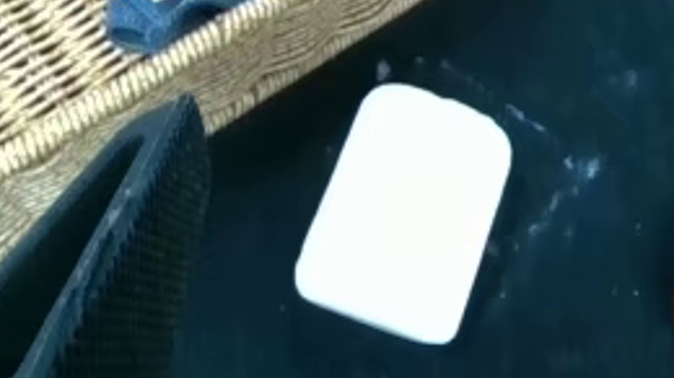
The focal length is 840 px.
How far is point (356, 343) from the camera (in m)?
0.296
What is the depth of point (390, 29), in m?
0.342
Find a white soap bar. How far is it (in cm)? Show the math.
Pixel: (416, 190)
Opposite edges: (368, 322), (448, 103)
Span in pixels = √((448 − 368)² + (322 − 103)²) = 233 px
Actual span ≈ 8.3 cm
Depth = focal length × actual span / span in pixels = 840 × 8.3 / 233 = 29.9 cm
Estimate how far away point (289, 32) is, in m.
0.290
